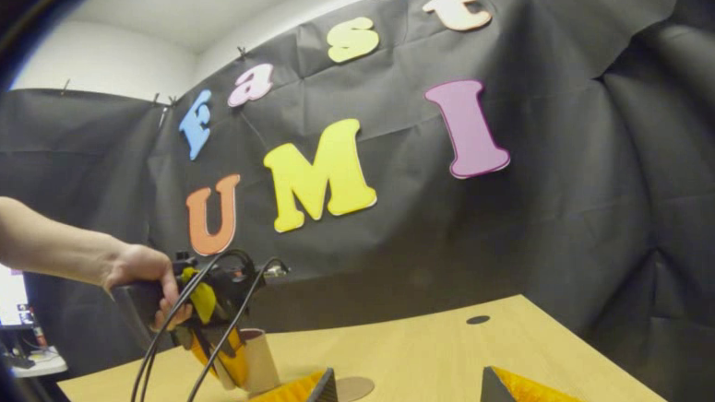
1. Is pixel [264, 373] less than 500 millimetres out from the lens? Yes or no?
yes
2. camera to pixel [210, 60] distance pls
1573 millimetres
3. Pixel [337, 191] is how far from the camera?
872 millimetres
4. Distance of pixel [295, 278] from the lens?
859 millimetres
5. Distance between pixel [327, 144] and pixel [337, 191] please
186 millimetres
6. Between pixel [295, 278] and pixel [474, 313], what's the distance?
530 millimetres
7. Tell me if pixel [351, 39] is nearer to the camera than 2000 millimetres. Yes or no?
yes
